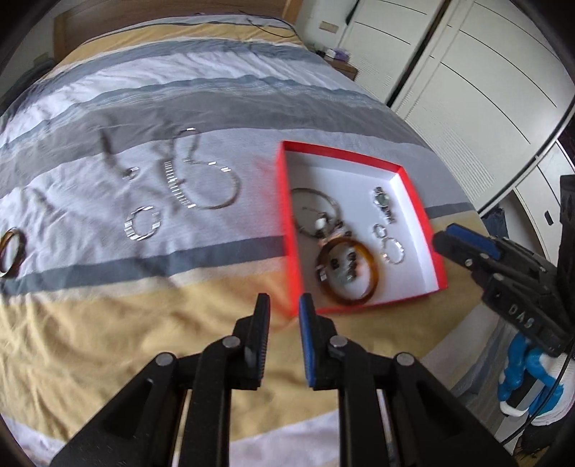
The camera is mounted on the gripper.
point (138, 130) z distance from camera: 0.26 m
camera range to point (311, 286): 0.21 m
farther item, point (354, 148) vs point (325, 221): point (354, 148)
